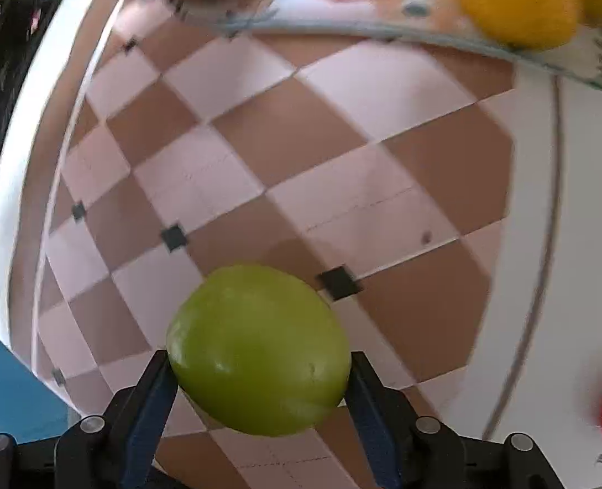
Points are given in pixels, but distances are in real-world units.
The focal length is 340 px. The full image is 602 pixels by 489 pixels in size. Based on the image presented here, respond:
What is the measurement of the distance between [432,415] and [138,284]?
15.5 centimetres

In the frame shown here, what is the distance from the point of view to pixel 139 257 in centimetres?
16.4

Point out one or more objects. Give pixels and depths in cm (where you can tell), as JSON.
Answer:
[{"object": "green apple", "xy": [257, 350], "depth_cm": 9.1}, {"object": "plate", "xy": [371, 32]}]

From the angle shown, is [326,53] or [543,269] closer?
[543,269]

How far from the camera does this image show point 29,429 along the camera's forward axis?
0.842m

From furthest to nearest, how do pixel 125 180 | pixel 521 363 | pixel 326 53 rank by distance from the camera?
pixel 125 180 > pixel 326 53 > pixel 521 363

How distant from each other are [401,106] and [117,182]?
15.3cm

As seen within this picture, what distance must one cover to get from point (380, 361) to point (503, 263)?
0.063 meters

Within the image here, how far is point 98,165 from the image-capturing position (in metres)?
0.179

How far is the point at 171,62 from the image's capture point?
16.7 cm

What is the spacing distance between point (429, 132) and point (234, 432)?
0.160m

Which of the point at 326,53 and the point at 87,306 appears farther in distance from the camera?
the point at 87,306

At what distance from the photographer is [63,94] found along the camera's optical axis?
199 millimetres

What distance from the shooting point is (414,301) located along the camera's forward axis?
12.6 centimetres

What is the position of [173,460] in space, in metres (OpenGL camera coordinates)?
(-0.068, -0.120, -0.152)

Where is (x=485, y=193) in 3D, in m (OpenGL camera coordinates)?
(0.073, 0.021, -0.121)

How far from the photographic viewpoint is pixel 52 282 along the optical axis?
187mm

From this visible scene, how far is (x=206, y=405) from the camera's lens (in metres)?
0.096
